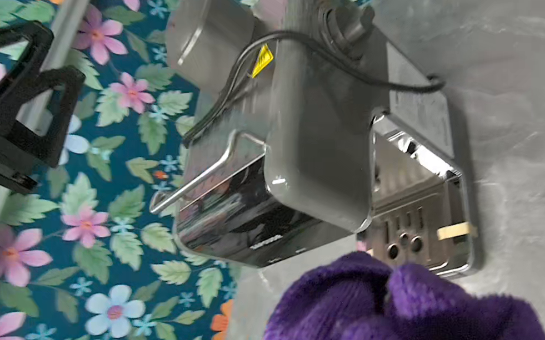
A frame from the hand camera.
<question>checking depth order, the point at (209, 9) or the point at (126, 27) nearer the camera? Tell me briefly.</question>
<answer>The point at (209, 9).</answer>
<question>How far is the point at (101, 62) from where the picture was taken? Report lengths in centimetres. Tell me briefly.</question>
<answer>Looks like 79.7 cm.</answer>
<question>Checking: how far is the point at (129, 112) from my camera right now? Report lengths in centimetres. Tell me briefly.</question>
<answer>About 81.0 cm from the camera.</answer>
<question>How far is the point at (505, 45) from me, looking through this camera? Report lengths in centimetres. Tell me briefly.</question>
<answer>Approximately 42.8 cm.</answer>
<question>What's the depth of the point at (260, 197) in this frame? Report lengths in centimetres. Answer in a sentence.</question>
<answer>Its depth is about 28.6 cm.</answer>
